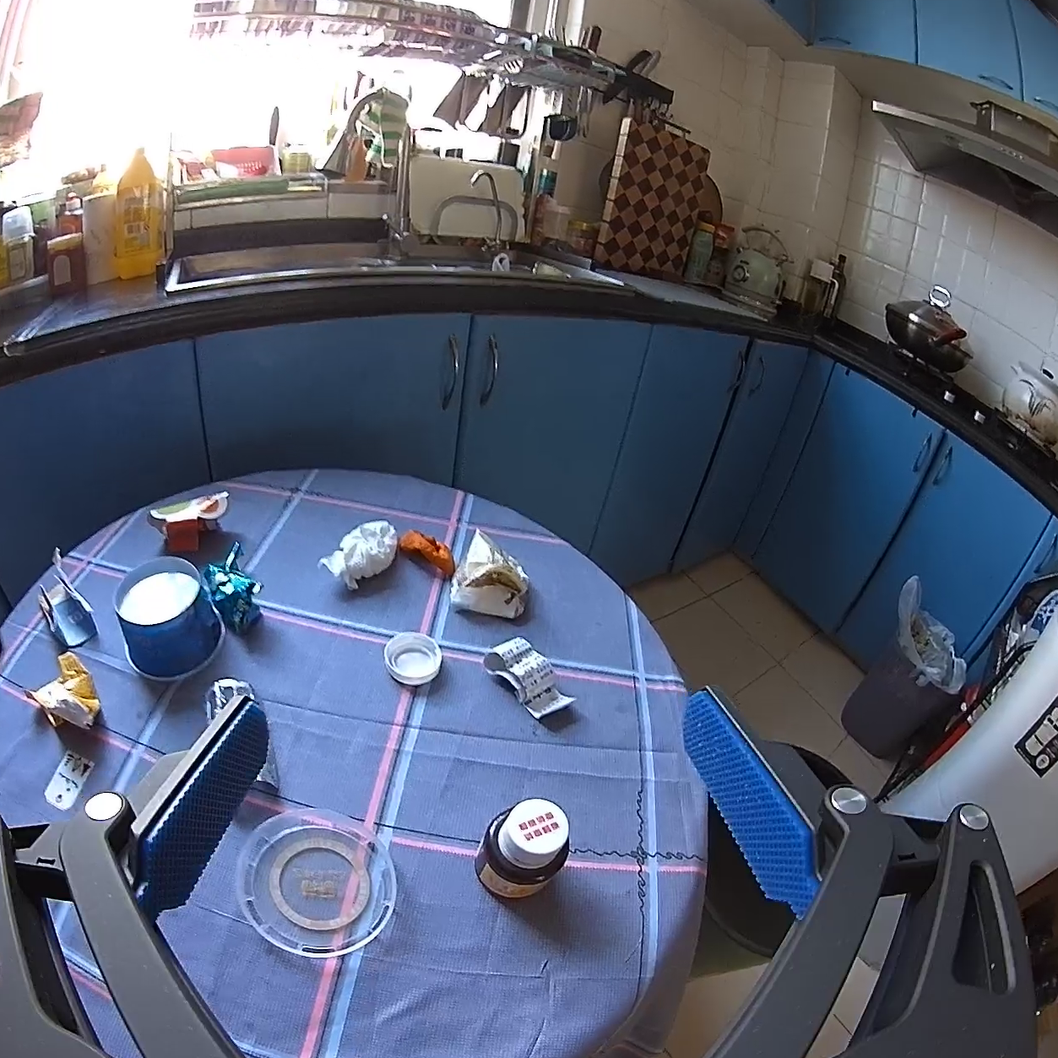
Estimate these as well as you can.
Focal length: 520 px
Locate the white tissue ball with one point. (364, 550)
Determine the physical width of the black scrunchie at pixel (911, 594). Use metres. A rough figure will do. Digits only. black scrunchie not visible
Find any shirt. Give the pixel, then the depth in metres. no shirt visible
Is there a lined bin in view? yes
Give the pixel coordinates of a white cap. (413, 656)
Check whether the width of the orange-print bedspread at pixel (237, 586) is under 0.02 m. not in view
